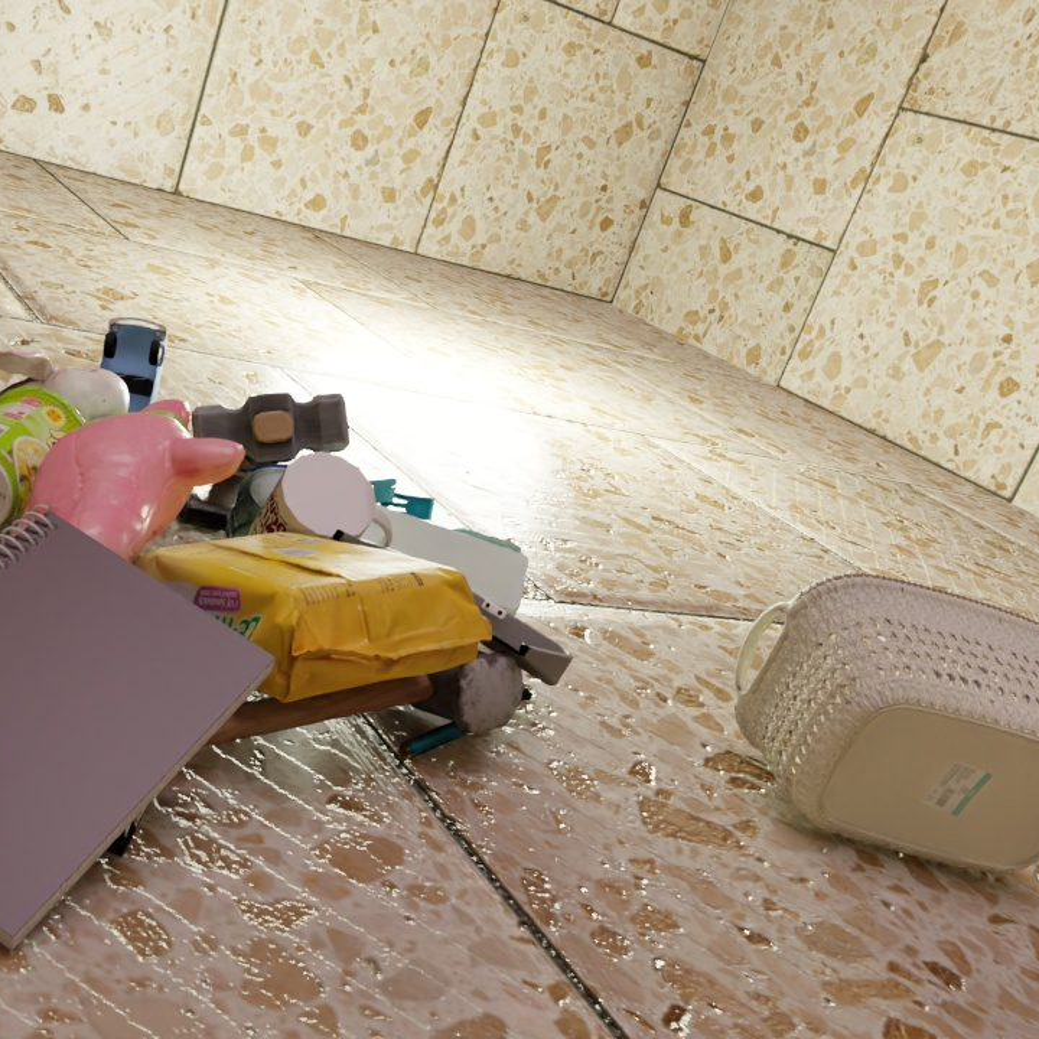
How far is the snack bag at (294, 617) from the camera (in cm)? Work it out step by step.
Edges: (138, 561), (490, 635)
Physical size ~ 23.5 cm
Apparent size = sqrt((490 - 138)**2 + (635 - 561)**2) = 360 px
Focal length ~ 1320 px
Depth = focal length * physical size / apparent size = 1320 * 23.5 / 360 = 86.2 cm
